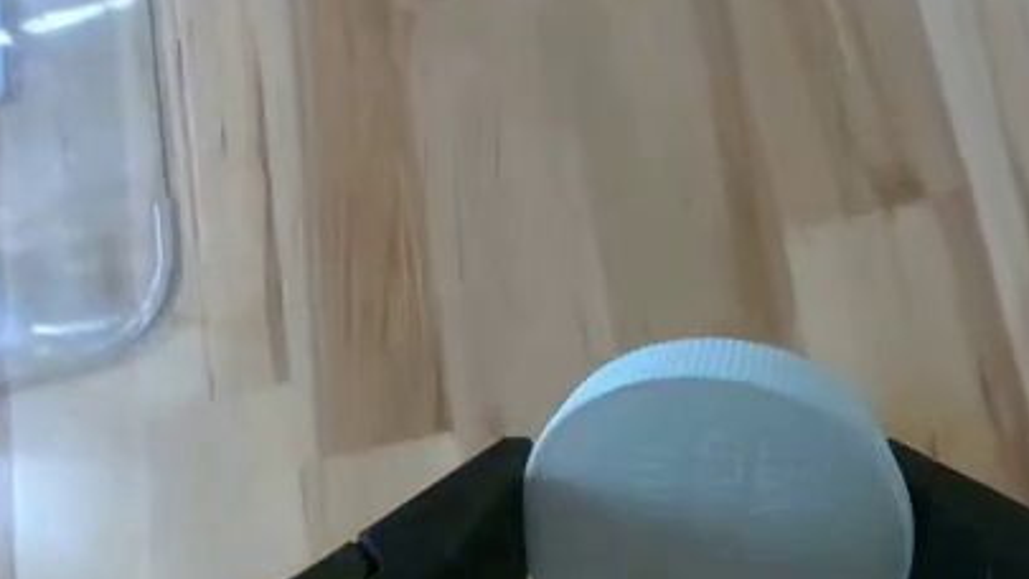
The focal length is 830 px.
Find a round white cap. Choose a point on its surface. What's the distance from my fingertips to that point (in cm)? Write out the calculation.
Where the fingertips would meet: at (709, 481), depth ≈ 11.0 cm
Round white cap: at (720, 534), depth ≈ 8.9 cm
Ahead = object depth - fingertip depth = 8.9 - 11.0 = -2.1 cm
Right of the fingertips ≈ -0.1 cm
Down from the fingertips ≈ 0.2 cm
Total distance = √(ahead² + right² + down²) = √((-2.1)² + (-0.1)² + 0.2²) = 2.1 cm
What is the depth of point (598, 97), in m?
0.21
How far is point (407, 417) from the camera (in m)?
0.21
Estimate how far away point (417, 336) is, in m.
0.22
